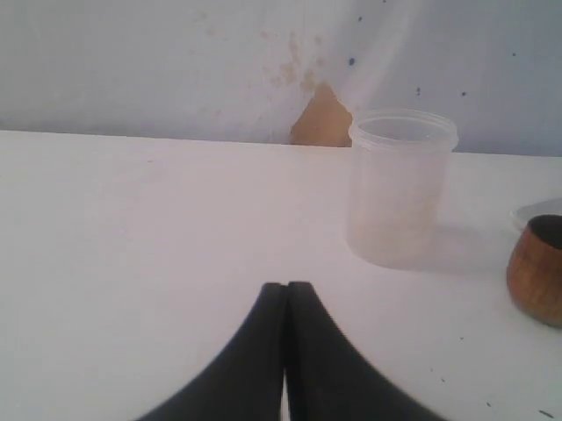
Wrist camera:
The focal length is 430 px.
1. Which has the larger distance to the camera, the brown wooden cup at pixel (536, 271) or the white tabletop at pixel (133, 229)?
The white tabletop
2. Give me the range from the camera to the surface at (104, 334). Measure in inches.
14.3 inches
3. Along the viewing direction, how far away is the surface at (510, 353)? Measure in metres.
0.352 metres
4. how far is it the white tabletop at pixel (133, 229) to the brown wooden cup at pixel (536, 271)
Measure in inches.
16.1 inches
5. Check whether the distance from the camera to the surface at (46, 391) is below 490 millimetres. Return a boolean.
True
